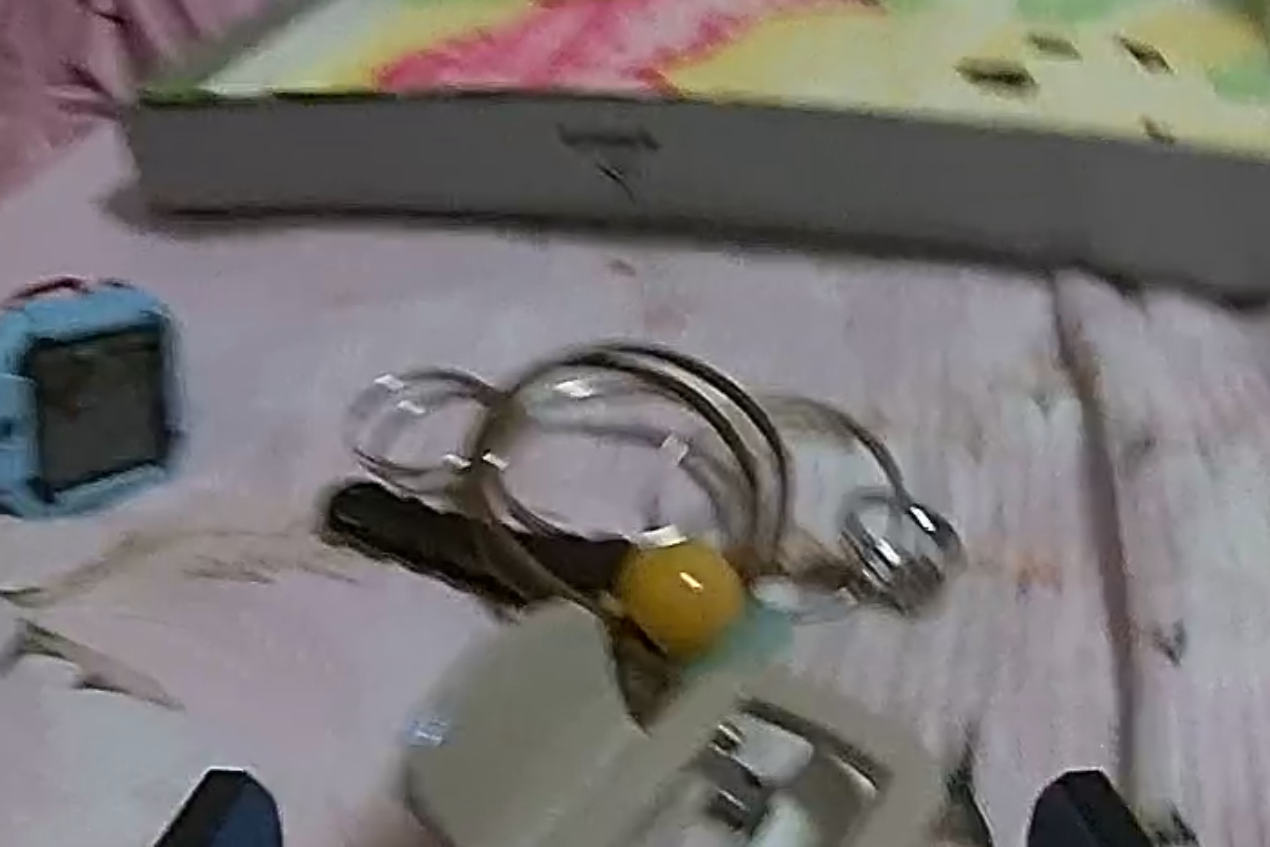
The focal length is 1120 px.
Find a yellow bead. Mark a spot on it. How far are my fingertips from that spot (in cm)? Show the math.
Where the fingertips would meet: pixel (653, 798), depth ≈ 12.9 cm
Yellow bead: pixel (682, 597), depth ≈ 16.0 cm
Ahead = object depth - fingertip depth = 16.0 - 12.9 = 3.1 cm
Right of the fingertips ≈ 0.4 cm
Down from the fingertips ≈ -2.1 cm
Straight-line distance = sqrt(ahead^2 + right^2 + down^2) = sqrt(3.1^2 + 0.4^2 + (-2.1)^2) = 3.8 cm
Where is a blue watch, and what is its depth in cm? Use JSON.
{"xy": [55, 408], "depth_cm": 18.9}
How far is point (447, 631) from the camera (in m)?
0.171
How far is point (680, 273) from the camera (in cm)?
25.1
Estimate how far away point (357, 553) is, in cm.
18.5
